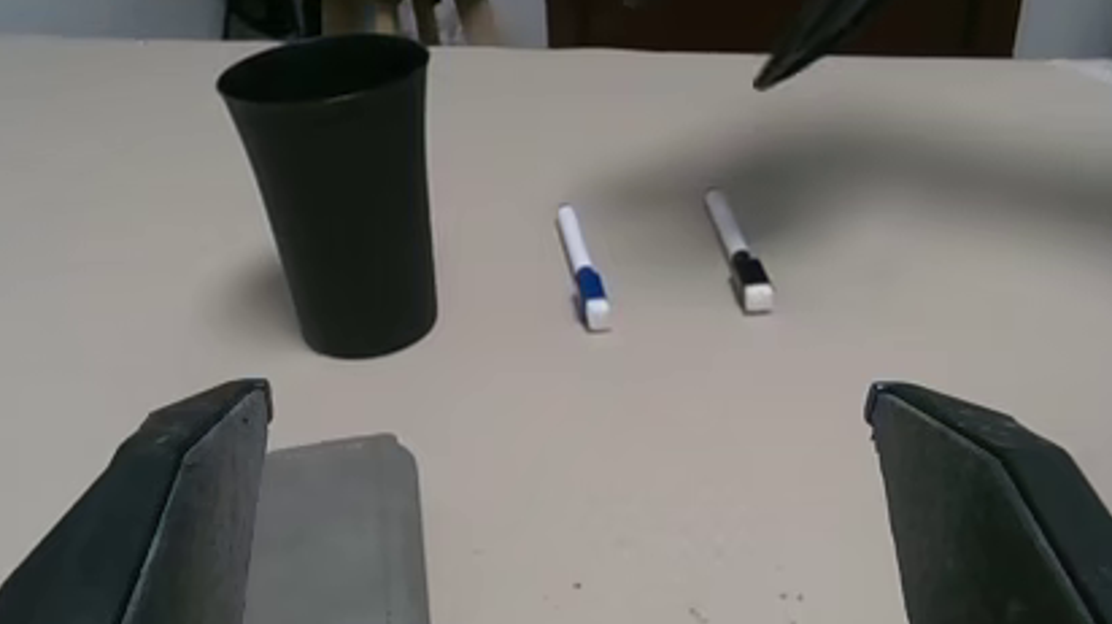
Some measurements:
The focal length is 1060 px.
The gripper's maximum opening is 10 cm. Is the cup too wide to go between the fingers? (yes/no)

no

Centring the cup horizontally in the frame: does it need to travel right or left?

right

